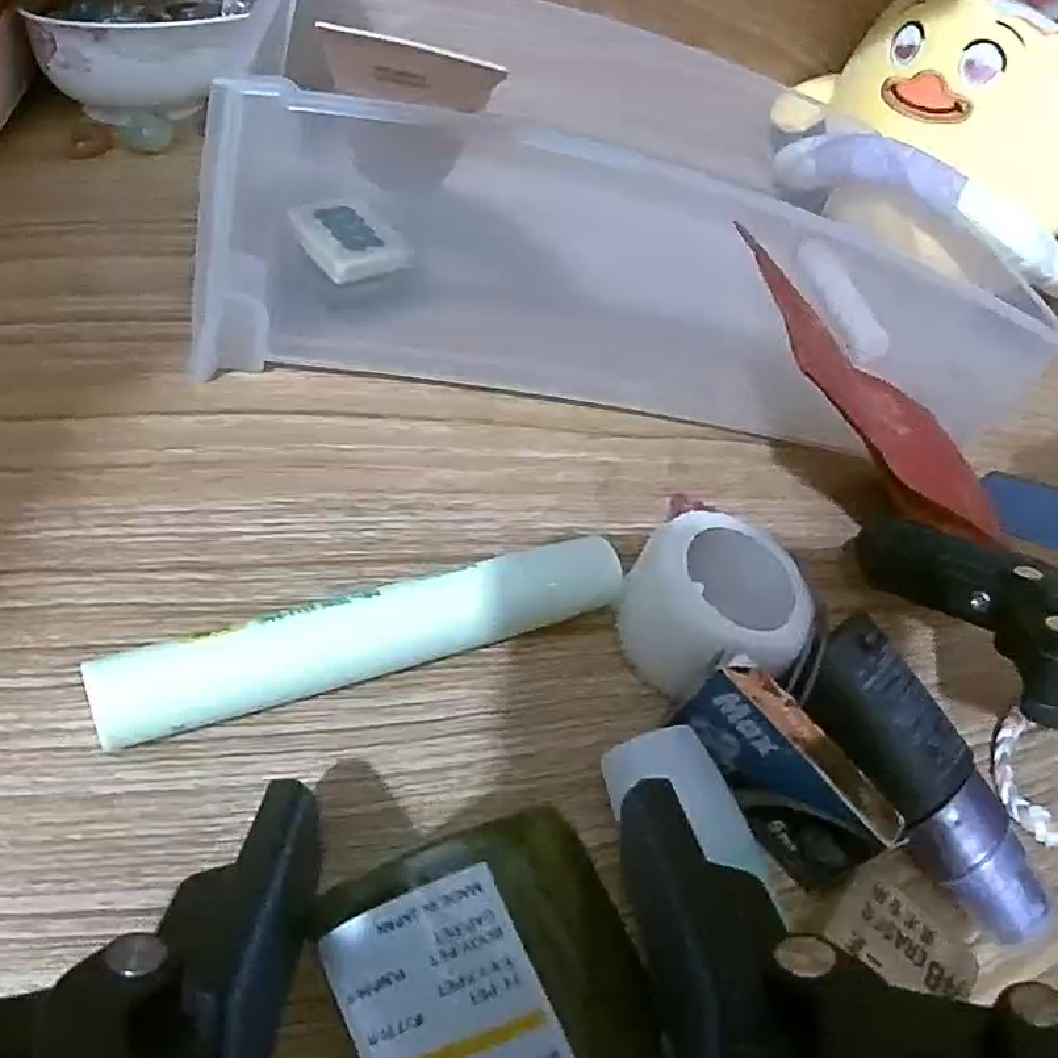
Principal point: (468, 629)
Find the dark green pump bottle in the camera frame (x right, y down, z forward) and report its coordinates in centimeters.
[0.4, 5.1, 9.0]
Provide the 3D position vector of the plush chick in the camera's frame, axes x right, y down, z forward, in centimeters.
[22.6, -22.7, 26.9]
